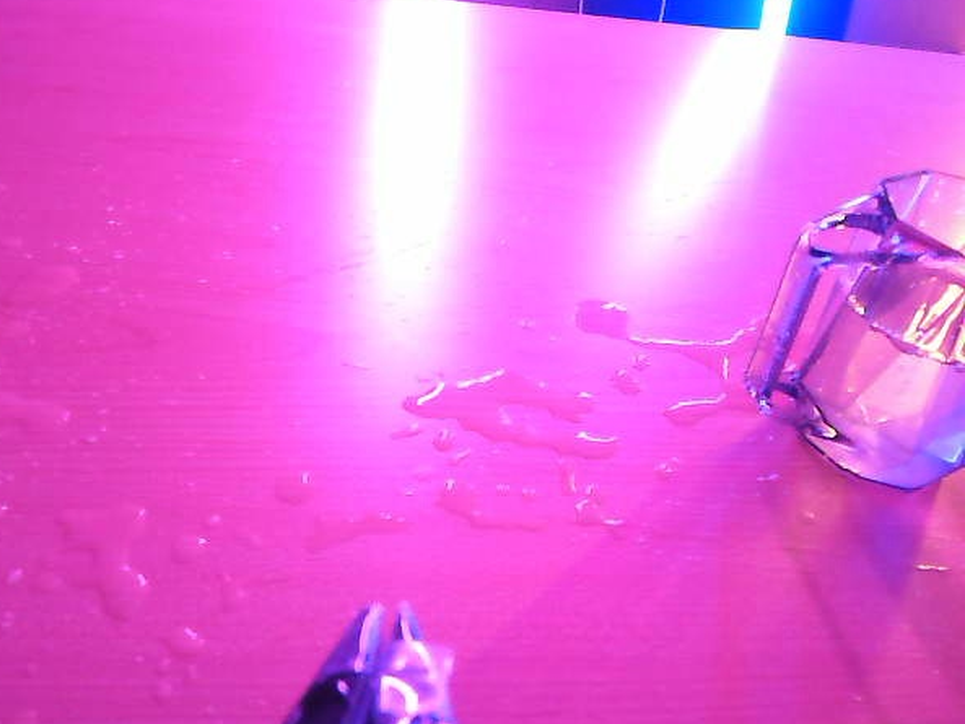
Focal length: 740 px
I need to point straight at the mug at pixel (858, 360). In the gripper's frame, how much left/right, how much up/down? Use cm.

Go 15.5 centimetres to the right and 5.9 centimetres down.

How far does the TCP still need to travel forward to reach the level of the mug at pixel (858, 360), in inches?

6.8 inches forward.

